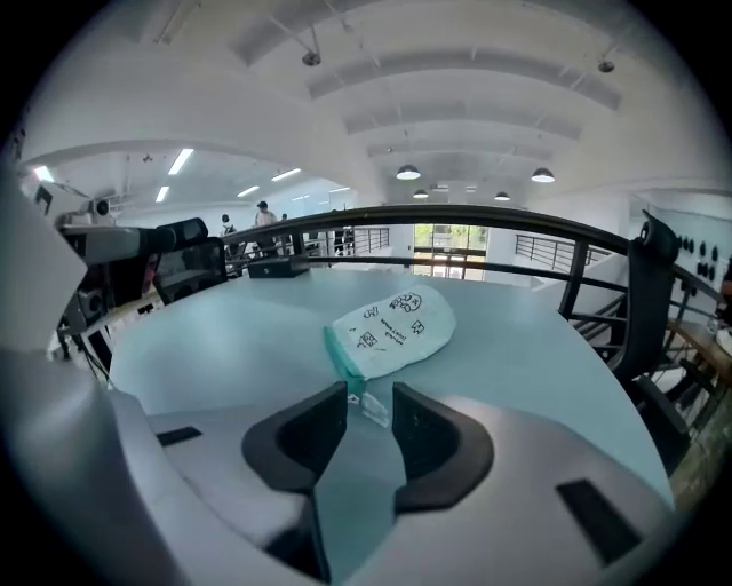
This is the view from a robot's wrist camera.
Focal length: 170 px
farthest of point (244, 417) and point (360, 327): point (360, 327)
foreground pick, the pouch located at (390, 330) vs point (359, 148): the pouch located at (390, 330)
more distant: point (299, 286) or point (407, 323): point (299, 286)
